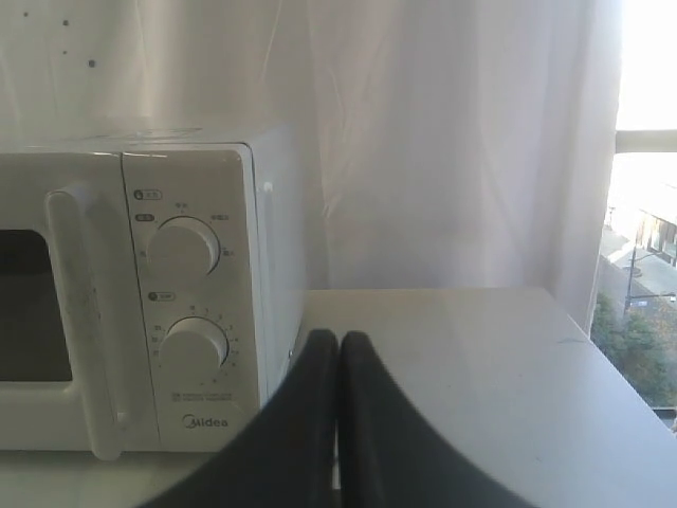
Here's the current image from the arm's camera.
How far away from the viewer does the spot at (613,430) sit? [millimeters] Roughly is fine.
Answer: 457
Estimate the distance between the camera and the spot at (25,351). [millimeters] Roughly is fine.
Answer: 420
Tell me the distance from the camera to the spot at (238,252). [millimeters] Roughly is fine.
Answer: 366
In this image, is the spot at (368,185) over 600 millimeters away from the camera?
Answer: Yes
How far off is the spot at (613,430) from the spot at (159,51)? [millimeters] Roughly is fine.
Answer: 737
Range to the spot at (305,184)? [millimeters] Roughly is fine.
Answer: 818
